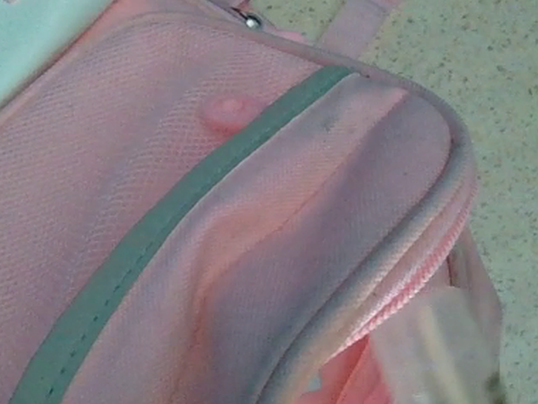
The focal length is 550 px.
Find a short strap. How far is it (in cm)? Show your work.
Location: (373, 0)
Opposite edges: (342, 5), (379, 32)
Apparent size = √((379 - 342)² + (32 - 5)²) = 46 px
Actual size ≈ 2.8 cm
Distance from the camera = focal length × actual size / apparent size = 550 × 2.8 / 46 = 33.5 cm
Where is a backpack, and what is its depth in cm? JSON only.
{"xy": [102, 125], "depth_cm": 15.8}
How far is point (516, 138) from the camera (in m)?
0.352
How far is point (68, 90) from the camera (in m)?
0.163
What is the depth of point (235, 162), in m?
0.123
